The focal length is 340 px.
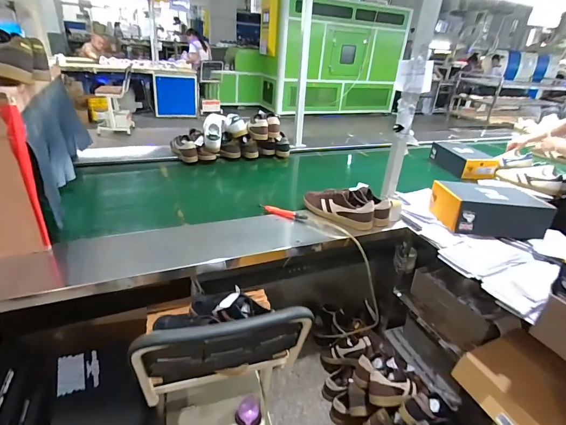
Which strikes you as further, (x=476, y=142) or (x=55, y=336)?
(x=476, y=142)

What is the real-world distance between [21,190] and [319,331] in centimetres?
130.7

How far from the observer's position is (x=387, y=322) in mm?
1528

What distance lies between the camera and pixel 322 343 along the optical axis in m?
1.61

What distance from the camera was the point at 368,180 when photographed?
1.91m

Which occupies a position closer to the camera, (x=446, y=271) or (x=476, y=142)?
(x=446, y=271)

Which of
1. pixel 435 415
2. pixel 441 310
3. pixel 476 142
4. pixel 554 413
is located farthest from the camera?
pixel 476 142

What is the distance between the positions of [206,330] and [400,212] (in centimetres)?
90.3

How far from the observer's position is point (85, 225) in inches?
51.31

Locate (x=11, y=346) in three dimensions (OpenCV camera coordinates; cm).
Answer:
(-69.4, 34.2, 85.8)

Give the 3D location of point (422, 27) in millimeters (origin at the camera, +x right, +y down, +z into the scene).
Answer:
(445, -589, 1069)

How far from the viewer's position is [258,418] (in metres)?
1.05

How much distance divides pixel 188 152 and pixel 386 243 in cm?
113.8

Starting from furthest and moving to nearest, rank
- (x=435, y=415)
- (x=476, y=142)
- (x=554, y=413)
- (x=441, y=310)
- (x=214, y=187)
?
(x=476, y=142) → (x=214, y=187) → (x=441, y=310) → (x=435, y=415) → (x=554, y=413)

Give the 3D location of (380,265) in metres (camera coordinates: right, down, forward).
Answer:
(0.546, 0.296, 1.875)

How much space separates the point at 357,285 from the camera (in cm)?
191.5

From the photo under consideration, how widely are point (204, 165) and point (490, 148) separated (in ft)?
6.46

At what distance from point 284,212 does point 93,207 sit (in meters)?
0.83

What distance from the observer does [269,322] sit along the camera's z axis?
2.306 ft

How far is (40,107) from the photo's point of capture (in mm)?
1094

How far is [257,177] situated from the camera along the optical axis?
1975 mm

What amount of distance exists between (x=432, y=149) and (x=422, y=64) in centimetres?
110.2

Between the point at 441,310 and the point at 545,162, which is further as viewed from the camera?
the point at 545,162
